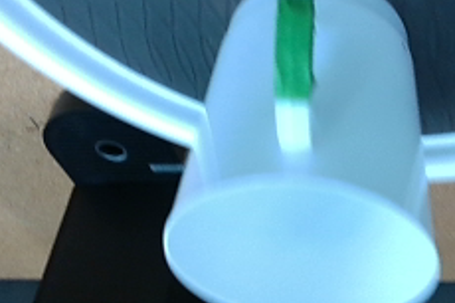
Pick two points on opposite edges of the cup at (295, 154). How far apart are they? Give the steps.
True size ≈ 6.4 cm
Edges: (186, 169), (419, 138)
Size in pixels = √((419 - 186)² + (169 - 138)²) = 235 px
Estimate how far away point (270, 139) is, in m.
0.145
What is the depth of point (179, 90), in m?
0.238
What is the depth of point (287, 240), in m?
0.196
